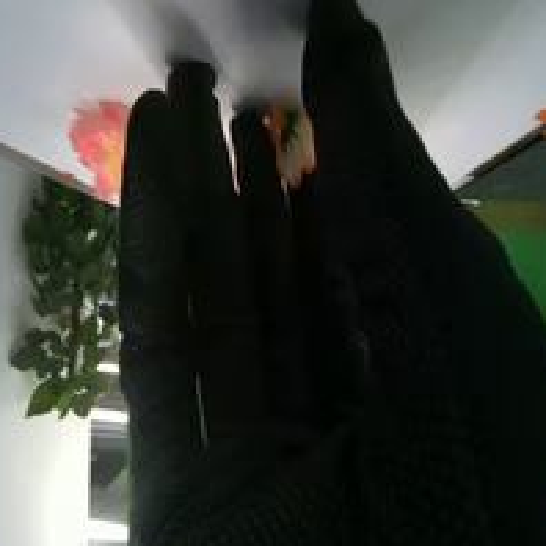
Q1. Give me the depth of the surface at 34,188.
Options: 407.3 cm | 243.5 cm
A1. 243.5 cm

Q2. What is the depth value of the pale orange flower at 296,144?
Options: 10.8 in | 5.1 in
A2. 5.1 in

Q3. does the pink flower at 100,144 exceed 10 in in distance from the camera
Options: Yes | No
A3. No

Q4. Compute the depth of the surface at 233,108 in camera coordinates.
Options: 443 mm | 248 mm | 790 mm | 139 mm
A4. 139 mm

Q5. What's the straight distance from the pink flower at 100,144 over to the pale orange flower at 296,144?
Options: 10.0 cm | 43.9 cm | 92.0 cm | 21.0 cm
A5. 10.0 cm

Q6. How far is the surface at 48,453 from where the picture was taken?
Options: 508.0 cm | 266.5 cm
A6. 266.5 cm

